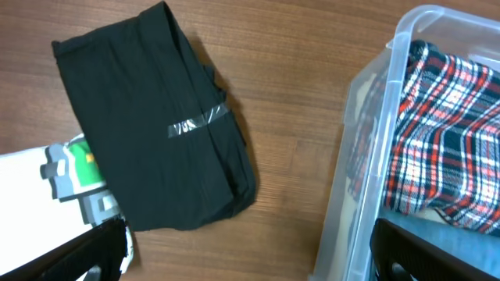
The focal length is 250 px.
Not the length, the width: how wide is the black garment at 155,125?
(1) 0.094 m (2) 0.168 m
2
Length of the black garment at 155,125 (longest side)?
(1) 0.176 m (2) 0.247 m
2
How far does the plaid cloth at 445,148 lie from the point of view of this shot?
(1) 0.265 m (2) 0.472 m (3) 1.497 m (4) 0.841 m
1
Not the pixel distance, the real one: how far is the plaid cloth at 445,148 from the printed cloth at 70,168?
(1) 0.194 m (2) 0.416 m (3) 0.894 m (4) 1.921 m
2
